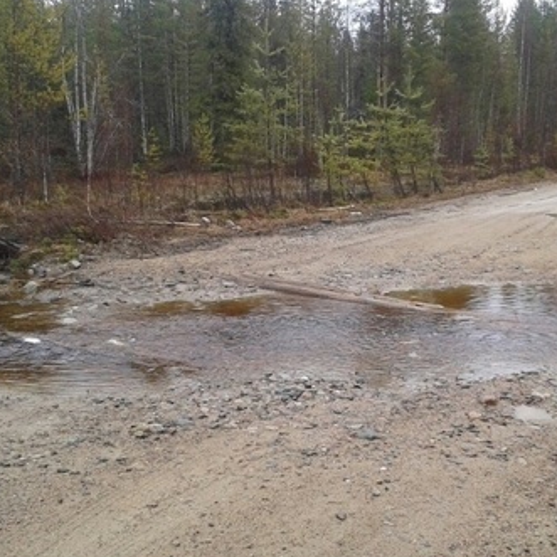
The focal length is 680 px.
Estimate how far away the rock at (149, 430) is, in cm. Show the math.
Endpoints: (133, 432), (169, 428)
Real size ≈ 27.5 cm
Size in the image = √((169 − 133)² + (432 − 428)²) = 36 px
Depth = focal length × real size / size in the image = 680 × 27.5 / 36 = 519.4 cm
